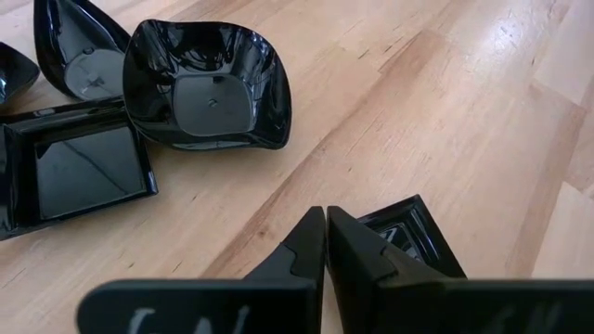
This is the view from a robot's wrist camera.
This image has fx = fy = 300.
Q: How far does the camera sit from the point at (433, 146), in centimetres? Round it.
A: ~20 cm
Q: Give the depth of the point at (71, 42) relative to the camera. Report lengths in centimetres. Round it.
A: ~18 cm
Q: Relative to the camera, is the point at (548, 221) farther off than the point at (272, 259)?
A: yes
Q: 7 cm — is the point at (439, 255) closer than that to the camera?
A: no
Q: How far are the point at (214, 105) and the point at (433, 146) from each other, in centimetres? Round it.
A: ~14 cm
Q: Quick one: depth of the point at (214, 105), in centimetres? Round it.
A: ~18 cm
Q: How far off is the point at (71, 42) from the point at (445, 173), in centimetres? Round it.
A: ~24 cm
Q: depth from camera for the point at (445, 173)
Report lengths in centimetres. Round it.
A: ~19 cm
